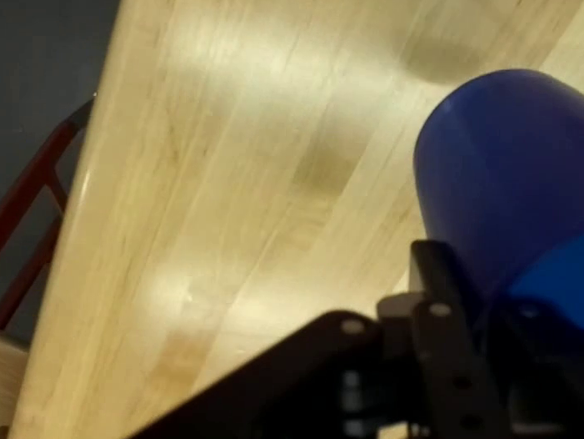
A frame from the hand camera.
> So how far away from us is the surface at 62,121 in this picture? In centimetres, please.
The camera is 141.3 centimetres from the surface at 62,121.
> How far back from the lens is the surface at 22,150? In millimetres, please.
1465 millimetres, roughly.
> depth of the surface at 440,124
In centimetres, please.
19.3 centimetres, roughly.
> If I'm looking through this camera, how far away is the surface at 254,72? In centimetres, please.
It's roughly 28.1 centimetres from the lens.
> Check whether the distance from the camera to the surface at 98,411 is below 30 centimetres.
No.
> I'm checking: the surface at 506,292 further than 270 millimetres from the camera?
No.
